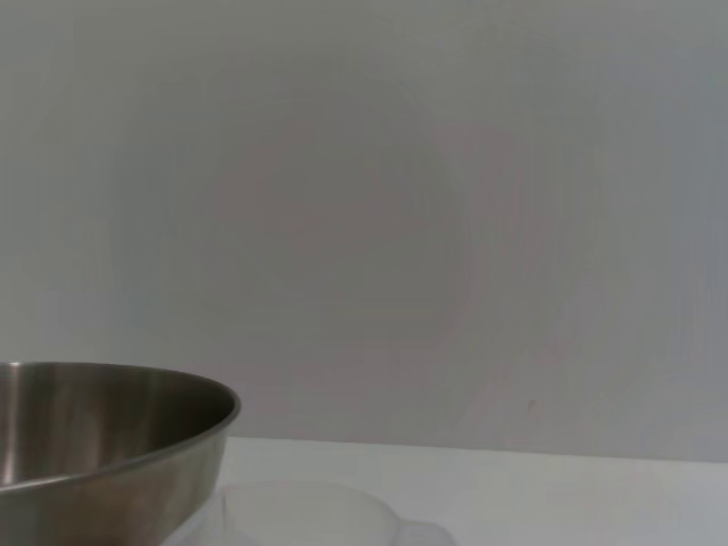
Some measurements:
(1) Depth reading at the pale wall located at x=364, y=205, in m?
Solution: Roughly 0.535 m
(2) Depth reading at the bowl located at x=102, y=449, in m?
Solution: Roughly 0.365 m
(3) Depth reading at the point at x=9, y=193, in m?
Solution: Roughly 0.558 m
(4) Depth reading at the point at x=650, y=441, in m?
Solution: Roughly 0.542 m
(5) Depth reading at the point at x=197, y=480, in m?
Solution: Roughly 0.259 m
